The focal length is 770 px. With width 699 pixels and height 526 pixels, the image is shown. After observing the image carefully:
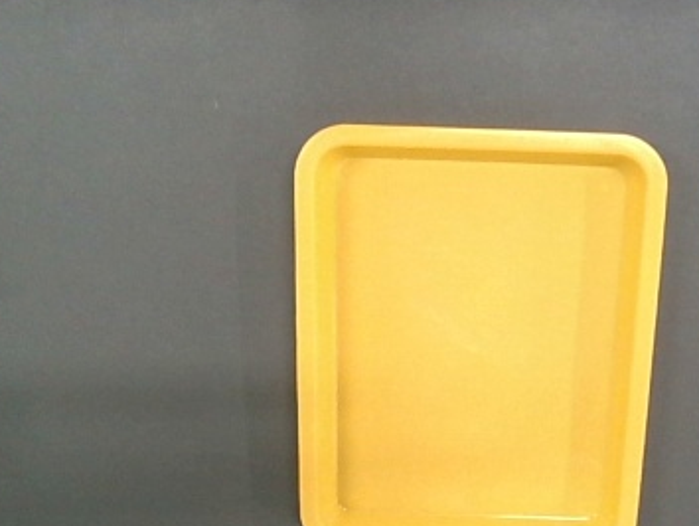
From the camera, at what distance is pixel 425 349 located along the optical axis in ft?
1.94

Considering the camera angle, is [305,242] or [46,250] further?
[46,250]

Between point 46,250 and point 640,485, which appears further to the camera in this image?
point 46,250

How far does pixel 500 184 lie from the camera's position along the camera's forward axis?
0.56 metres

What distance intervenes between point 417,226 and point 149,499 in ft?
1.05

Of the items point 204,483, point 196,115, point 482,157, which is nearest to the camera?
point 482,157

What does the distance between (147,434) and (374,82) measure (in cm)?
33.4

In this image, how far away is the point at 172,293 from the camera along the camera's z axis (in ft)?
2.03

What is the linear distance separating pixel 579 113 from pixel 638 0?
0.09 metres

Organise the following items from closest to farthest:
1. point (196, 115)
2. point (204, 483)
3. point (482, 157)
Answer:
point (482, 157) < point (196, 115) < point (204, 483)

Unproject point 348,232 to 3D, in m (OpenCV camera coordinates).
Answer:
(0.001, -0.022, 0.586)

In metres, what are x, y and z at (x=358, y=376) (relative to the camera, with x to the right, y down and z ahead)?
(0.008, 0.090, 0.602)

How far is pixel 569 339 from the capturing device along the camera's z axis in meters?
0.57

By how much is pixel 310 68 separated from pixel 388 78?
0.186 ft

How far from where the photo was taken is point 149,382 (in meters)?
0.63

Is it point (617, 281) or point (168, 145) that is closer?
point (617, 281)

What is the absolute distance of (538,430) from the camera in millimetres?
588

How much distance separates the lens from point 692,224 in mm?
548

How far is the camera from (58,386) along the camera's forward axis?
0.64 meters

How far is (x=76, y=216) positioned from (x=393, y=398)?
0.28m

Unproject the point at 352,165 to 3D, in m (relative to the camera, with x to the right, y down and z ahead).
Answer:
(0.004, -0.072, 0.579)

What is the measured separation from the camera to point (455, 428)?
59.7cm

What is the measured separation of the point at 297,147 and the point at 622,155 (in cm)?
23.8
